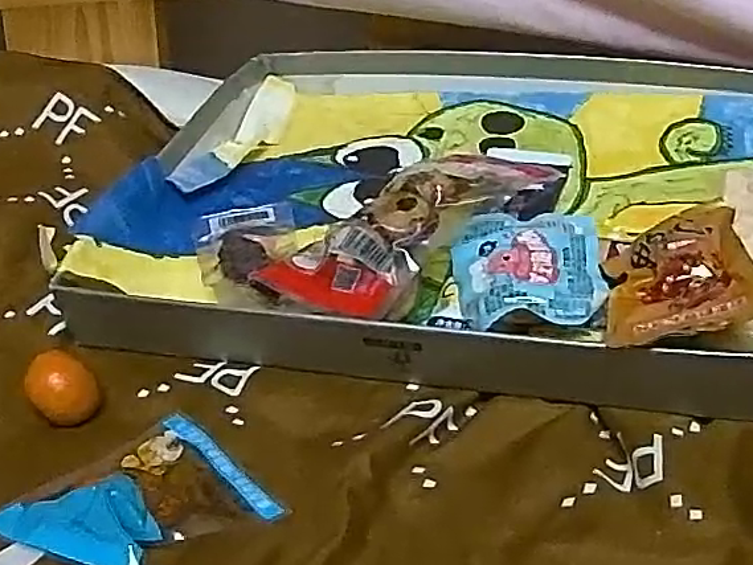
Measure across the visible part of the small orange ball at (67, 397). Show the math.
Real size ≈ 3.6 cm
Opposite edges: (38, 354), (85, 424)
Size in pixels = √((85 − 38)² + (424 − 354)²) = 84 px
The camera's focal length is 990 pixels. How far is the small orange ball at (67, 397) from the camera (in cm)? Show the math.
Depth = focal length × real size / size in pixels = 990 × 3.6 / 84 = 42.4 cm
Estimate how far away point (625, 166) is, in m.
0.491
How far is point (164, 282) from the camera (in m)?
0.470
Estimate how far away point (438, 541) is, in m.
0.334
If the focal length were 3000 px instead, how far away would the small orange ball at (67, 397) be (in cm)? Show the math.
Depth = focal length × real size / size in pixels = 3000 × 3.6 / 84 = 128.6 cm
